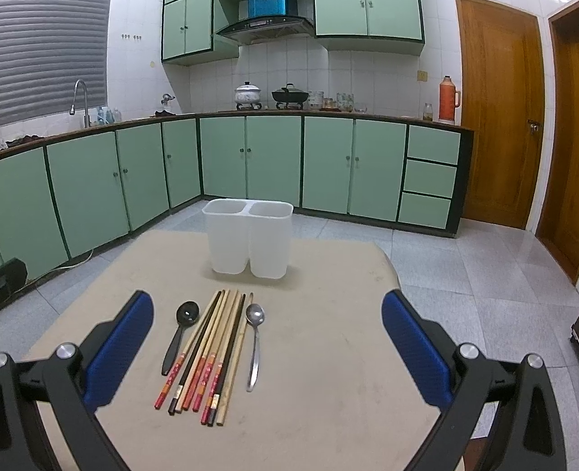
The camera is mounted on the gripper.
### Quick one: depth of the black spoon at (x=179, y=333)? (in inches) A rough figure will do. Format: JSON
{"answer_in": 14}

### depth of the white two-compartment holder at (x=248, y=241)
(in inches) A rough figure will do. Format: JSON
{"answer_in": 19}

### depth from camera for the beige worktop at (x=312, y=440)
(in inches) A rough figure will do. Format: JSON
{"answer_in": 9}

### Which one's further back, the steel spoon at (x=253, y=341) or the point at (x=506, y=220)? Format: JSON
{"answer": "point at (x=506, y=220)"}

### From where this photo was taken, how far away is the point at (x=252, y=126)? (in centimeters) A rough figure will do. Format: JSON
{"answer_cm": 198}

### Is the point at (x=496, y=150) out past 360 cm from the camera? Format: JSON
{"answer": false}

